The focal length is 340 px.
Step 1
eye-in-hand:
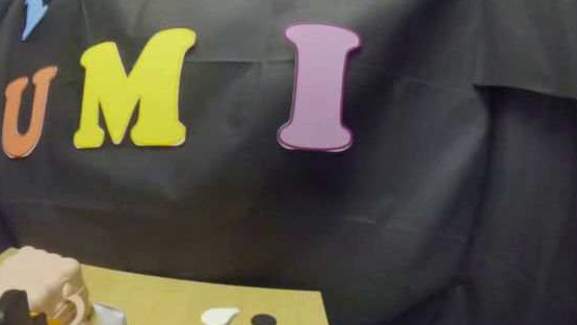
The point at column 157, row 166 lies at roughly 30.6 inches from the camera.
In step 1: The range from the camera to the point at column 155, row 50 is 30.3 inches.
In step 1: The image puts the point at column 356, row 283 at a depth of 31.9 inches.
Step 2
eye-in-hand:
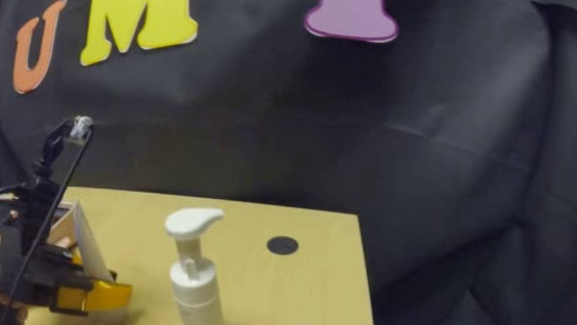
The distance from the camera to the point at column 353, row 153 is 28.2 inches.
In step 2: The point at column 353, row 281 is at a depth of 19.8 inches.
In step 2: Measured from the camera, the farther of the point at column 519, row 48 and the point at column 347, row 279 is the point at column 519, row 48.
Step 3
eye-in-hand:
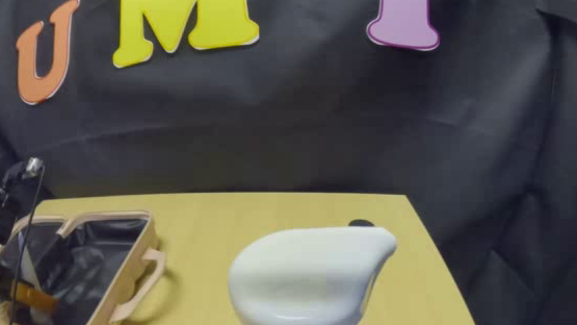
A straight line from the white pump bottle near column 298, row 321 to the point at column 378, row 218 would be 26.2 inches long.
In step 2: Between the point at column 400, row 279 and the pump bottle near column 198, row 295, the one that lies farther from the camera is the point at column 400, row 279.
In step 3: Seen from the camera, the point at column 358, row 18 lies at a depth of 26.4 inches.
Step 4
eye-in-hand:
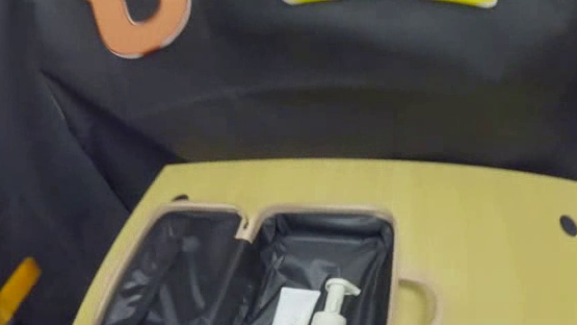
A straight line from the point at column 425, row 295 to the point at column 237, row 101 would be 20.0 inches long.
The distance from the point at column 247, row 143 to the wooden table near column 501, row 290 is 21.9 inches.
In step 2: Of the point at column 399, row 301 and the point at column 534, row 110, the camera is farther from the point at column 399, row 301.
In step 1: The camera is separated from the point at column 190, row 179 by 30.4 inches.
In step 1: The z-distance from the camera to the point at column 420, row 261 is 32.2 inches.
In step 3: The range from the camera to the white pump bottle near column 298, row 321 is 3.0 inches.
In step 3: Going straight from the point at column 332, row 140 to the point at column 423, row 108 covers 9.1 inches.
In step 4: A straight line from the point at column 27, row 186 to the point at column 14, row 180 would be 1.6 inches long.
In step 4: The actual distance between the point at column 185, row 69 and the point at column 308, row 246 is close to 16.9 inches.
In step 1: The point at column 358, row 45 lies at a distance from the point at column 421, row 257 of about 24.7 inches.
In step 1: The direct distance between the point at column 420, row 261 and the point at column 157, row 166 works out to 28.2 inches.
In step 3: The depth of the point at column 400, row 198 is 31.6 inches.
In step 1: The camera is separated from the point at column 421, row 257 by 32.3 inches.
